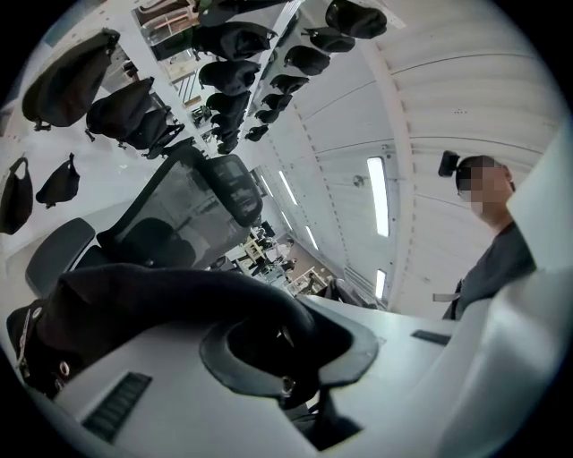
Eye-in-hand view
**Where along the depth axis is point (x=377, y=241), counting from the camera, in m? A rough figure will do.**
2.62 m.

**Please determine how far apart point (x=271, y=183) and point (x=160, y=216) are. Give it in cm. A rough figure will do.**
560 cm.

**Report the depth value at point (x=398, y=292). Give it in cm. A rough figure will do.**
266 cm.

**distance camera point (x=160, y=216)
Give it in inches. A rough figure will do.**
16 in.

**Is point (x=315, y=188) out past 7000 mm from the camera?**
No.

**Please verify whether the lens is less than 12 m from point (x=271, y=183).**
Yes.

